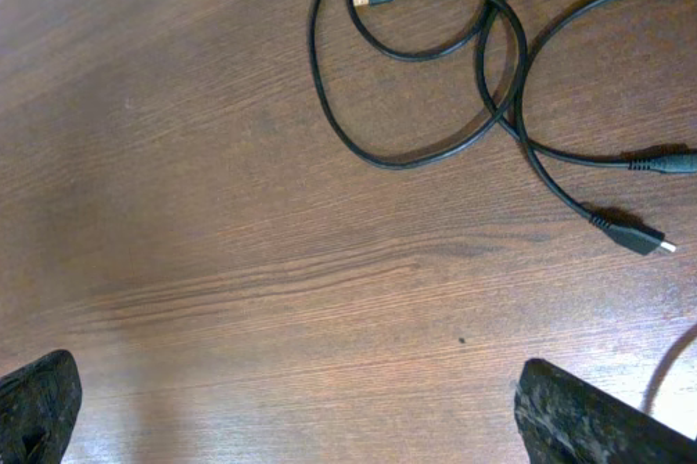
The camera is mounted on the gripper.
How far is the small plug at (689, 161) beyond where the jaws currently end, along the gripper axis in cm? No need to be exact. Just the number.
22
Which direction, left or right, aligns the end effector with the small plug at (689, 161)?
right
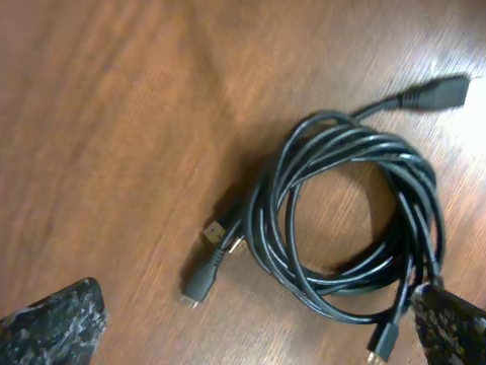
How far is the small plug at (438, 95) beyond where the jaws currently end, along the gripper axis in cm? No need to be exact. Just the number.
15
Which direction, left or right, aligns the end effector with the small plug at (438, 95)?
right
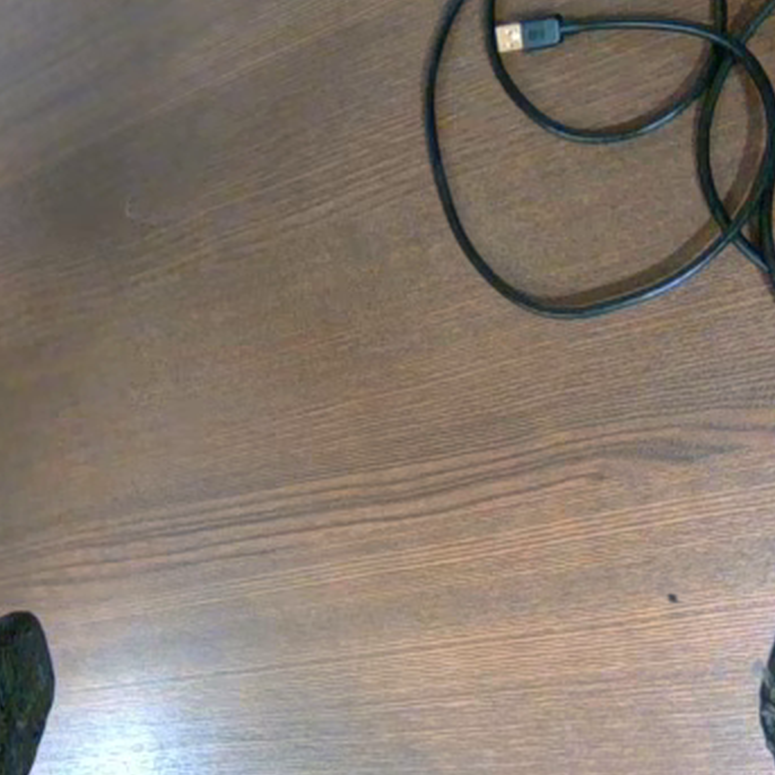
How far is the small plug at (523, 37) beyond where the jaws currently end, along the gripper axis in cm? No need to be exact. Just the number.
34
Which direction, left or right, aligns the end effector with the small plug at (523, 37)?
right
